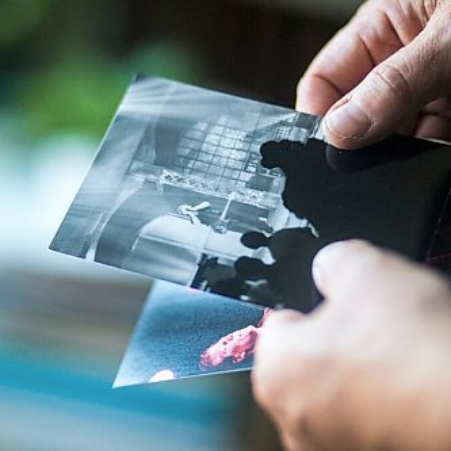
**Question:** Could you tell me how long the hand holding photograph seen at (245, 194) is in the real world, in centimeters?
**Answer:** Around 13.5 centimeters

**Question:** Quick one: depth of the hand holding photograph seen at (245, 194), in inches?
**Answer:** Around 22.8 inches

